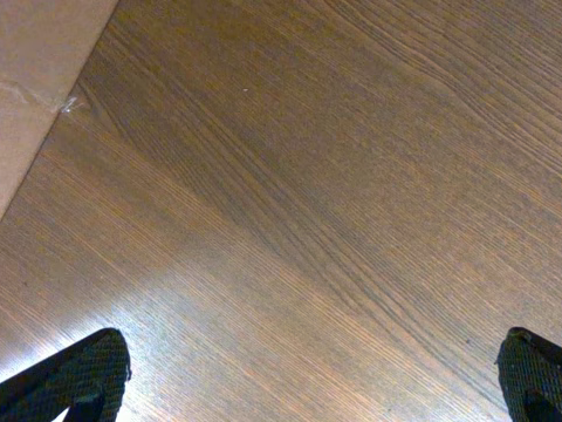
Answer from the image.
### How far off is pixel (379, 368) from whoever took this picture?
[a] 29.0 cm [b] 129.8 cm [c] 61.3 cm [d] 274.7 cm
a

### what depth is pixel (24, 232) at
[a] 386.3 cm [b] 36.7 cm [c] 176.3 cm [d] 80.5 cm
b

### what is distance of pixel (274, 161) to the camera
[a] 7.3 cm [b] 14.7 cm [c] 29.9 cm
c

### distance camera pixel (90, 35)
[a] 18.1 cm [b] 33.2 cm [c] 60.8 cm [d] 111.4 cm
b

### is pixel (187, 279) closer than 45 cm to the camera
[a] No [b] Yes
b

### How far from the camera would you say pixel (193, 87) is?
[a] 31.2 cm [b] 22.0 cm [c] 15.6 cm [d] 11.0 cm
a

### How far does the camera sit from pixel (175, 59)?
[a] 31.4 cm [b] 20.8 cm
a

